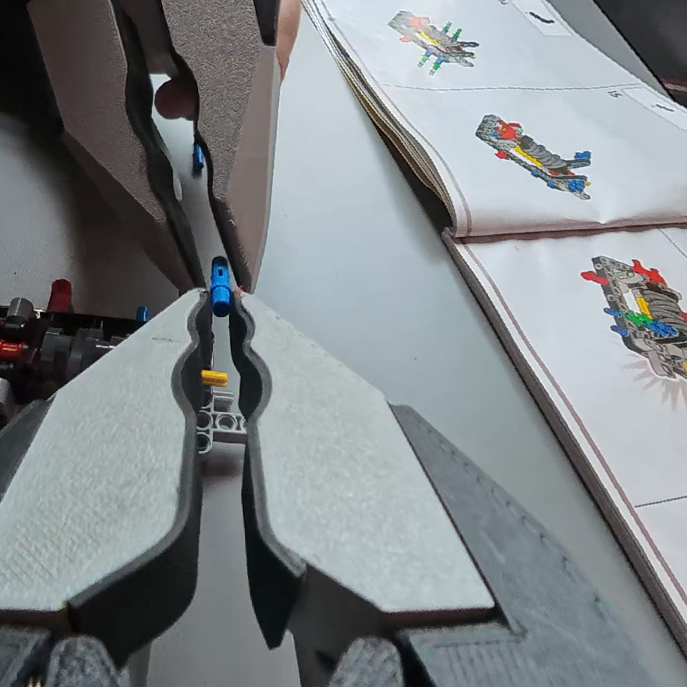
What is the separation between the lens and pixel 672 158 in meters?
0.353

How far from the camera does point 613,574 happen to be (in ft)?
0.684

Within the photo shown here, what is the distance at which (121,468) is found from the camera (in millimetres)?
77

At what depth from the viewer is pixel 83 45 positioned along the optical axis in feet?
0.492

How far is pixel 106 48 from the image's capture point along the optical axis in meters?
0.150

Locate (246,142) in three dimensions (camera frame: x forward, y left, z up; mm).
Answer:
(147, 28, 53)

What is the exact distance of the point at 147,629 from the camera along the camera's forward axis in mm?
67

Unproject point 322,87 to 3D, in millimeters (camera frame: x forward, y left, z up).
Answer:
(341, 19, 152)

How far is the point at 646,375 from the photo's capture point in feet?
0.854

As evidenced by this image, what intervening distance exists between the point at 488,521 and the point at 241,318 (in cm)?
6.4

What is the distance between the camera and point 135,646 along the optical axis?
0.226 feet

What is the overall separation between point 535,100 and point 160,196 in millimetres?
300

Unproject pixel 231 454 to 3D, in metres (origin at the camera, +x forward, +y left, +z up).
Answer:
(0.189, 0.041, -0.038)

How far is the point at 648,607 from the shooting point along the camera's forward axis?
20.5cm
